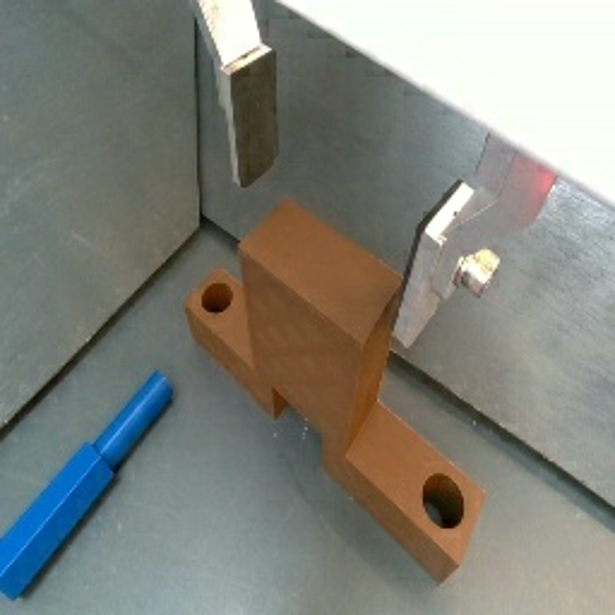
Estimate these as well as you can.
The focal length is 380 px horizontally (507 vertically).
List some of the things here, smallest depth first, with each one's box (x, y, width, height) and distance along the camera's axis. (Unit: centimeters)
- brown block with holes: [187, 202, 296, 379]; 14.5 cm
- blue plastic peg: [0, 372, 173, 229]; 18.6 cm

